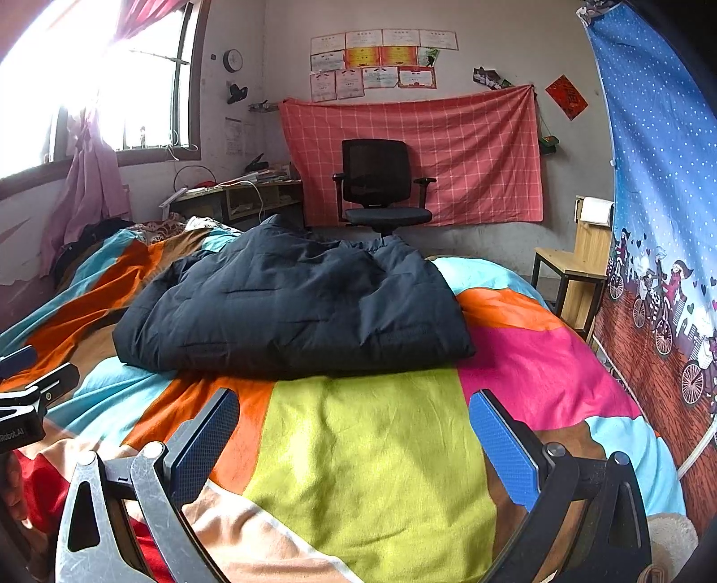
Query: Farther one, the spot at pixel 266,150 or the spot at pixel 412,545? Return JSON.
Result: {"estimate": "spot at pixel 266,150"}
Query: Q: distance between the spot at pixel 474,121 and the spot at pixel 511,256, in metres? Roughly is fine. Return JSON.
Result: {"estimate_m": 1.0}
Query: How far from the camera would you say the spot at pixel 563,275 is, in metres? Roughly is fine. Return JSON.
Result: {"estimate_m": 0.8}
Query: Check: the spot at pixel 511,256 nearer than 3 m to camera? Return JSON.
Result: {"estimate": true}
Query: How much distance lies between the spot at pixel 576,326 and the spot at pixel 412,545, point to point, in metres? Roughly is fine. Return JSON.
Result: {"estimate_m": 1.5}
Query: Looking at this photo, what's the depth of the spot at pixel 474,121, in metres? Roughly is fine. Return JSON.
Result: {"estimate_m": 1.5}
